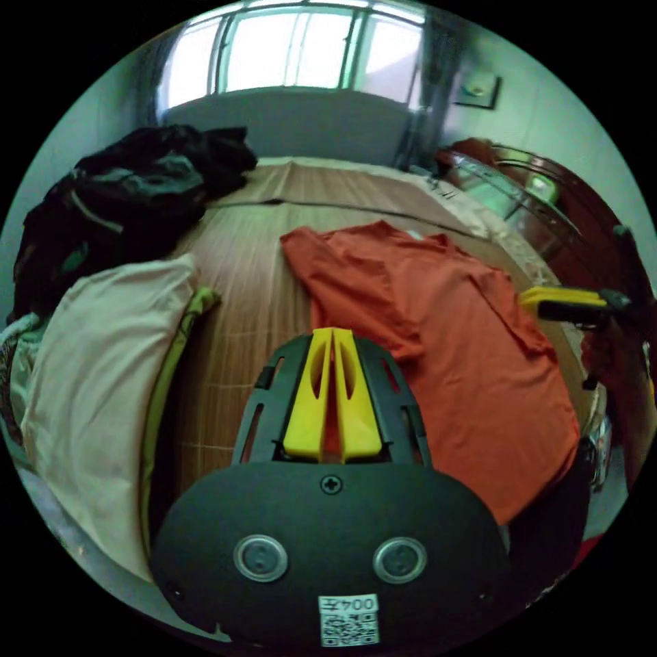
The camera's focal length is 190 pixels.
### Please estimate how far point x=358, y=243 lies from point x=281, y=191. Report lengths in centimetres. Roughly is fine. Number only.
44

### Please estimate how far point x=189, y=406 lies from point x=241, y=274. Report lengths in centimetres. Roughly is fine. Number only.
27

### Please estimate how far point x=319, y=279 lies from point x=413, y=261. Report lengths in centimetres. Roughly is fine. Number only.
28

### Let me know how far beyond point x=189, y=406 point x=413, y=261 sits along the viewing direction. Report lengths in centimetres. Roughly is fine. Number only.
25

